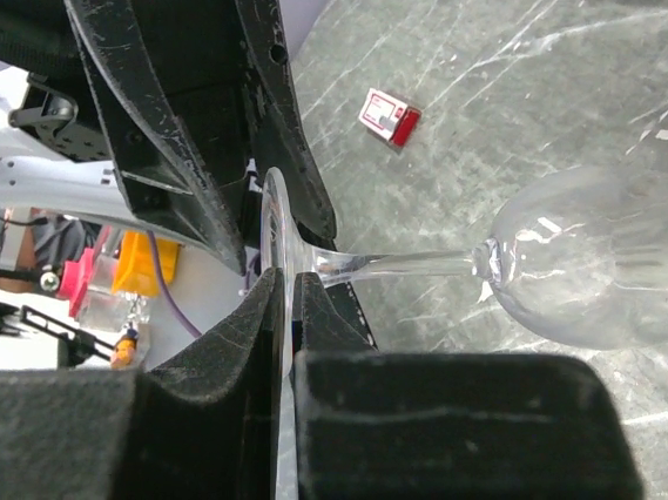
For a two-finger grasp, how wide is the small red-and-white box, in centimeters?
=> Looks like 3.8 cm.
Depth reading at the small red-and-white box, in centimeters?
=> Estimated at 47.9 cm.
